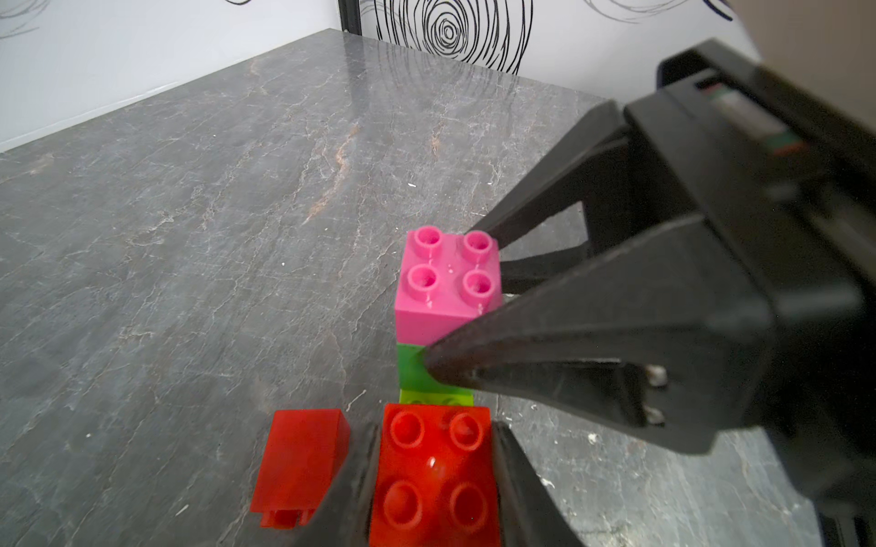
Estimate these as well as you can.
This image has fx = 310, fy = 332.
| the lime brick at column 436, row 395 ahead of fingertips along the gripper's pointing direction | 2.3 centimeters. |
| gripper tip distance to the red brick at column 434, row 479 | 1.5 centimeters. |
